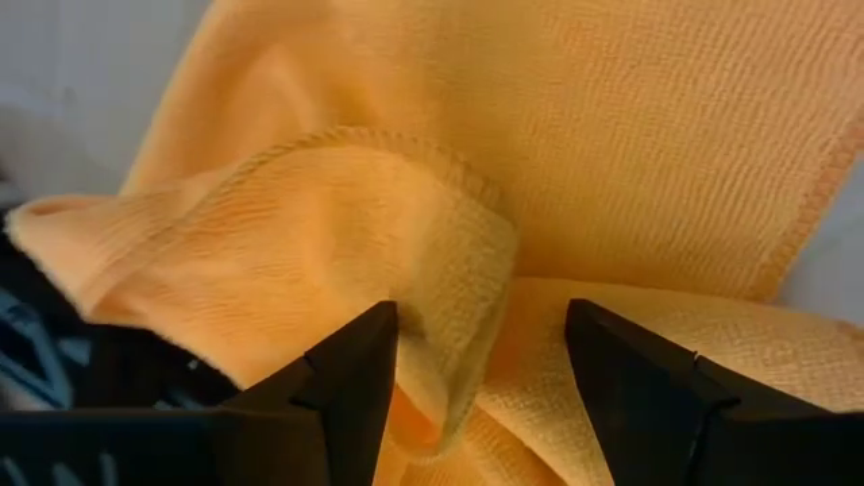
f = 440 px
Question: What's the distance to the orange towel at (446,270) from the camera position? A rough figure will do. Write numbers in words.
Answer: ten centimetres

